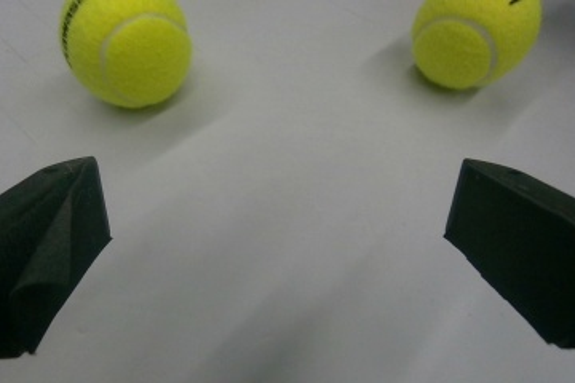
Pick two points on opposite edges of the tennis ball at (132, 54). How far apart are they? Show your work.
Real size ≈ 6.0 cm
Edge pixels: (64, 54), (189, 54)
Size in pixels = 189 − 64 = 125 px
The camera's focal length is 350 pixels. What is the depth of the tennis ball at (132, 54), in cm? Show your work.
Depth = focal length × real size / size in pixels = 350 × 6.0 / 125 = 16.8 cm
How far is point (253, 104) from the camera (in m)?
0.21
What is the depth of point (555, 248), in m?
0.06
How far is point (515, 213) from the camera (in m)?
0.07
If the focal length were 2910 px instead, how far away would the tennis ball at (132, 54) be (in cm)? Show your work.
Depth = focal length × real size / size in pixels = 2910 × 6.0 / 125 = 139.7 cm
